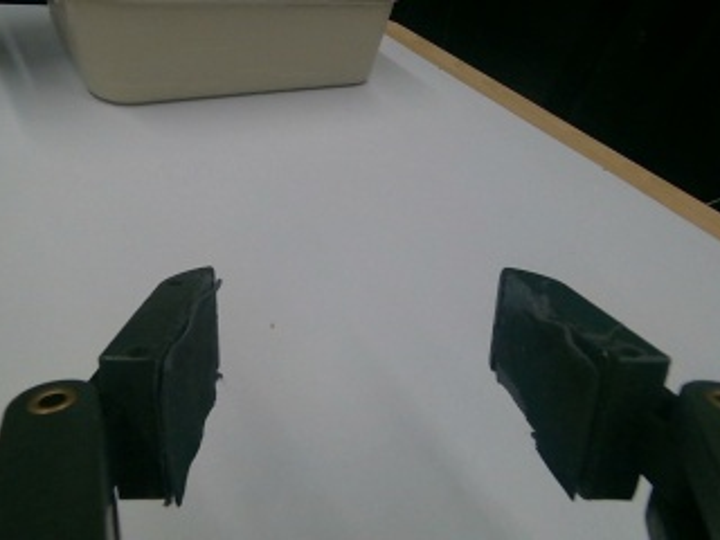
Which one is closer to the lens, the spot at pixel (x=316, y=338) or the spot at pixel (x=158, y=70), in this image?
=> The spot at pixel (x=316, y=338).
Who is nearer to the camera, the spot at pixel (x=246, y=32) or the spot at pixel (x=399, y=102)?
=> The spot at pixel (x=246, y=32).
Now determine: the spot at pixel (x=619, y=509) or the spot at pixel (x=628, y=412), which is farther from the camera?
=> The spot at pixel (x=619, y=509).
